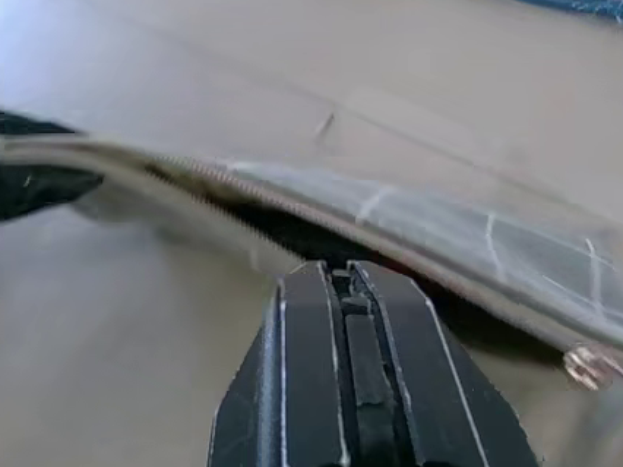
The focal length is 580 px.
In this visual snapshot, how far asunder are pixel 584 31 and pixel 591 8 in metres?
0.018

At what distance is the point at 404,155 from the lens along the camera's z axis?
0.314 m

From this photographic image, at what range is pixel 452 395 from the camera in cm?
6.4

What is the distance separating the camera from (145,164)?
0.180 metres

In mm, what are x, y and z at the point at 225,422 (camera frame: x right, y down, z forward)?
(-9, 20, 62)

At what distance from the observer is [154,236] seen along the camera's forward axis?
0.278m

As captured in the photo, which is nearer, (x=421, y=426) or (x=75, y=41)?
(x=421, y=426)

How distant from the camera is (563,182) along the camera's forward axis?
295 millimetres

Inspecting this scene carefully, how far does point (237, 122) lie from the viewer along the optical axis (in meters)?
0.339

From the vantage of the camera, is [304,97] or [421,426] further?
[304,97]

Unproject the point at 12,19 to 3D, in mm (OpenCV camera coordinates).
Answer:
(-240, -171, 443)

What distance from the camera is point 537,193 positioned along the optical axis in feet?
0.953

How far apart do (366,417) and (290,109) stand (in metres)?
0.300

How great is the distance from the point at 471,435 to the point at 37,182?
0.581ft

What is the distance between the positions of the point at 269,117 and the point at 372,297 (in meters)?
0.275

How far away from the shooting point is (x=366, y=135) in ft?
1.071

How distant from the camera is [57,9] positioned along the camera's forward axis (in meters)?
0.450

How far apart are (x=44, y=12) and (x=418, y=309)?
0.477 m

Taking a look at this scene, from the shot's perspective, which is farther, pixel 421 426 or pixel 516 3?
pixel 516 3

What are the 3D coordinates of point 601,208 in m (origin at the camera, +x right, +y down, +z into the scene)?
(0.138, -0.012, 0.282)
